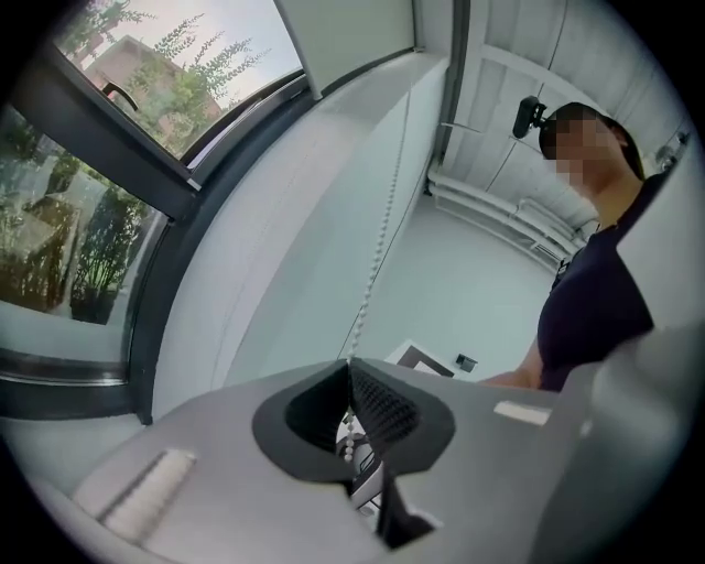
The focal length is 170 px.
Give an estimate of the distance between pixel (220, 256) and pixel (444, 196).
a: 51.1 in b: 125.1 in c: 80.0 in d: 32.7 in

c: 80.0 in

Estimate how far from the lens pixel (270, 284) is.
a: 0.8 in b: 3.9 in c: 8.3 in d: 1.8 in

c: 8.3 in

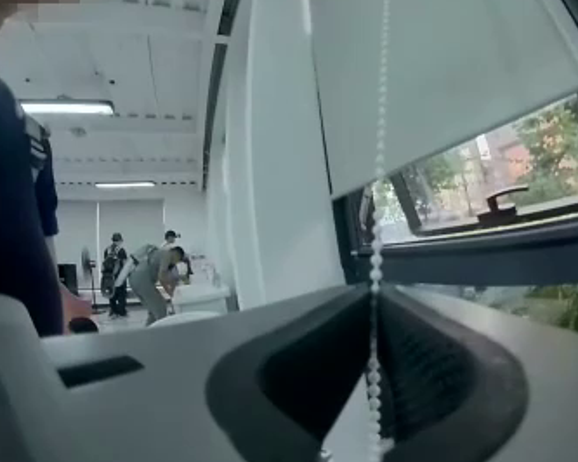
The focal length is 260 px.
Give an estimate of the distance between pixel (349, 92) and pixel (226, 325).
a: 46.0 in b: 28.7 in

b: 28.7 in

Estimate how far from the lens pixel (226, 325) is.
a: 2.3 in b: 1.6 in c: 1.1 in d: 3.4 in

d: 3.4 in

